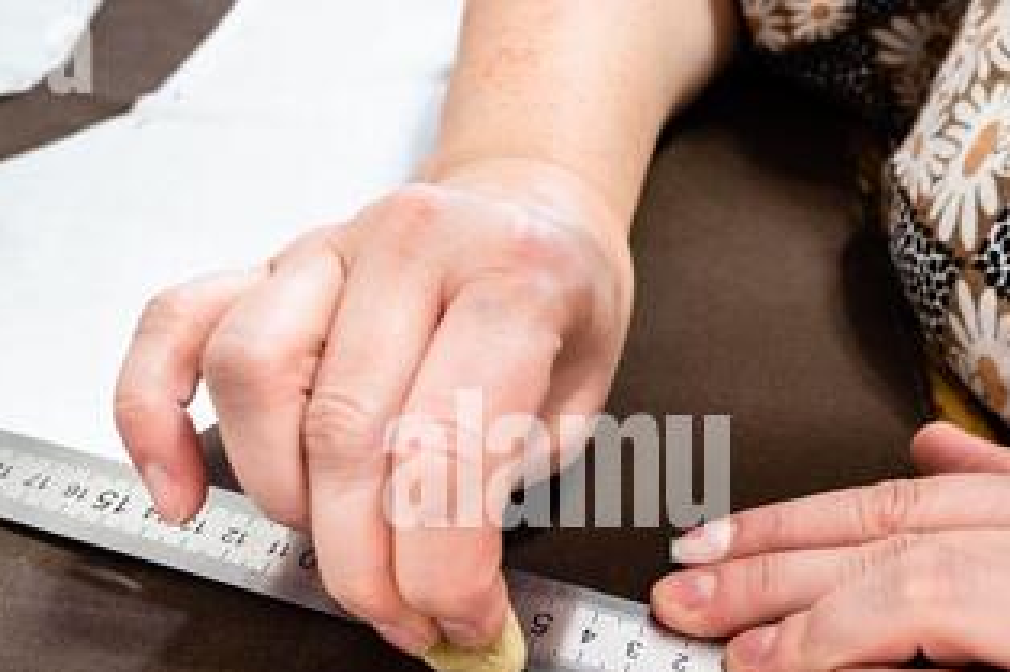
1. Looking at this photo, what's the depth of the yellow soap sliver?
0.313 metres.
